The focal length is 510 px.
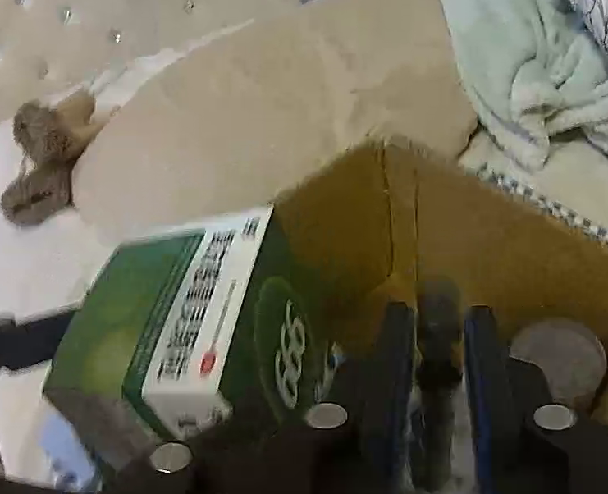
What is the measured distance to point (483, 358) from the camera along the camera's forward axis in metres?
0.095

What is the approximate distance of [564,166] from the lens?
532 mm

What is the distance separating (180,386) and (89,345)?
49mm

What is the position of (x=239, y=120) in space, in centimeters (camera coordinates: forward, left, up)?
(50.2, 6.9, 12.5)

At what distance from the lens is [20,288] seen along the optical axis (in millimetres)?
545

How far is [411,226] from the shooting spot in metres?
0.376

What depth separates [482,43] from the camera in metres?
0.517

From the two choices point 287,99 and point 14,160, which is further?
point 14,160

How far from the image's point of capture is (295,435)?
80mm

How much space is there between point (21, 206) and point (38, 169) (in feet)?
0.178

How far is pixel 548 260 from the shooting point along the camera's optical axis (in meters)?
0.273

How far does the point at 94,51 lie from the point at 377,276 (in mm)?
861

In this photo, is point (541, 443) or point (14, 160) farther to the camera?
point (14, 160)

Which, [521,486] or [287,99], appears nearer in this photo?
[521,486]

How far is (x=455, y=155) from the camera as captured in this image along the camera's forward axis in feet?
1.830

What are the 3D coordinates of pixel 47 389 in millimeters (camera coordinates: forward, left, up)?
(157, 92, -50)

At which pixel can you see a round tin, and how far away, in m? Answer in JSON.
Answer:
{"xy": [558, 360], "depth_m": 0.248}

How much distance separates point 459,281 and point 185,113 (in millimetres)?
332

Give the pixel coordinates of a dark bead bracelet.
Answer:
(439, 360)
